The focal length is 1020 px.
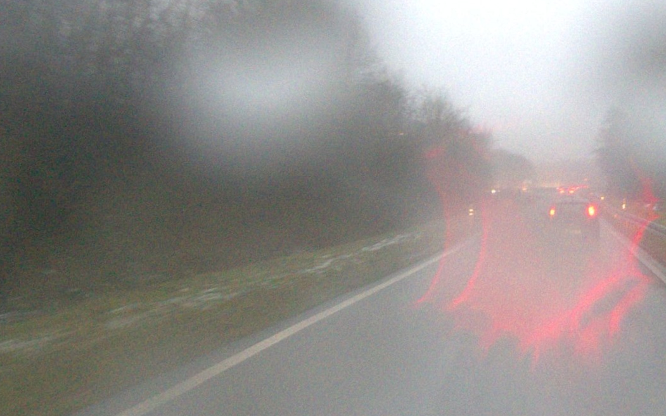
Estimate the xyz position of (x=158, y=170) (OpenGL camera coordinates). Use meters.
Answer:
(-4.51, 0.93, -27.27)

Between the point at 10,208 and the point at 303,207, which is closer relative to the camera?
the point at 10,208

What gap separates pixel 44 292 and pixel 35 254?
218 cm

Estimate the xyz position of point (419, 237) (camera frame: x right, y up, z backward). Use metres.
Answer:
(3.02, -0.97, -35.87)

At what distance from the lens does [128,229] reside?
26.2 m

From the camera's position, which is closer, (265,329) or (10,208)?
(265,329)

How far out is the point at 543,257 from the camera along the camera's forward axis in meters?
29.0

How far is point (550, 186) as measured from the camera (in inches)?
1151

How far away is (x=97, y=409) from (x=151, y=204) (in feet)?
76.1

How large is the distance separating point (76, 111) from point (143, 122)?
395cm

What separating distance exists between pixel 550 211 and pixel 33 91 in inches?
584

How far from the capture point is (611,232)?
28766 millimetres

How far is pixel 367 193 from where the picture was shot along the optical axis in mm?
49592

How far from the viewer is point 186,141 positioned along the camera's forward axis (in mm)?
28707

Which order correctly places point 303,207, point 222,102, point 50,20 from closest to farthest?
point 50,20 → point 222,102 → point 303,207

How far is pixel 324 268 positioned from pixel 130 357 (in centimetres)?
1341

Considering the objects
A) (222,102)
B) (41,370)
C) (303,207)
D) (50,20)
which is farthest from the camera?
(303,207)

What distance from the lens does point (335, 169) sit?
45640mm

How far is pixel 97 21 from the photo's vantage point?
73.9ft

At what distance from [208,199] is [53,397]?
2280 centimetres

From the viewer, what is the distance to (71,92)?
74.6ft

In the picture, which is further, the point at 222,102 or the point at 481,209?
the point at 481,209

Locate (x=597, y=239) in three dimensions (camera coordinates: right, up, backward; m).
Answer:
(7.59, -0.87, -28.87)
